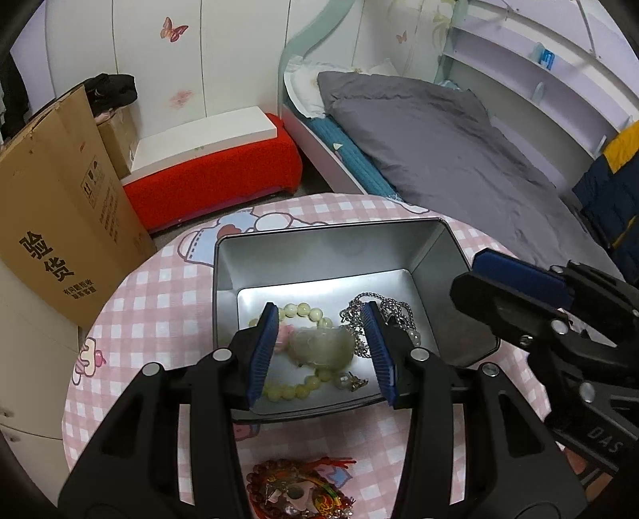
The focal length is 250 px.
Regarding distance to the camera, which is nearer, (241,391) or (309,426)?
(241,391)

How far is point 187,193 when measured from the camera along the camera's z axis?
0.892 meters

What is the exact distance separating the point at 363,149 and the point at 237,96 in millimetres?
719

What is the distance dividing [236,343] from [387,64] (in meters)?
1.567

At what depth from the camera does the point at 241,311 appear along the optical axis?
0.550ft

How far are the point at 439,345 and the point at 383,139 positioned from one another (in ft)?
2.419

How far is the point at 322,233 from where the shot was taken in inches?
5.43

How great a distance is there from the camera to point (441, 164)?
705mm

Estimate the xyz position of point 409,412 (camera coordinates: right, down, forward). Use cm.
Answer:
(6.2, 11.6, 13.5)

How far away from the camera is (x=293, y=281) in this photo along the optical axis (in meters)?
0.179

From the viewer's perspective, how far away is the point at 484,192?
649 mm

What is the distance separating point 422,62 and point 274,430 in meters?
1.849

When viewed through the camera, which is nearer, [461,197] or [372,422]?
[372,422]

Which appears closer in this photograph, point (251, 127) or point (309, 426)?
point (309, 426)

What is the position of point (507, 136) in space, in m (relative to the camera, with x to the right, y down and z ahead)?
(1.170, -0.689, 1.110)

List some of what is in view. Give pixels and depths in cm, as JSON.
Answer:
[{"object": "open rectangular silver metal tin", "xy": [447, 256], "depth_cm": 15.0}]

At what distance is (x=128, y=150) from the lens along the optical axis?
0.717 metres

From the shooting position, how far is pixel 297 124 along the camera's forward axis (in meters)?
1.017
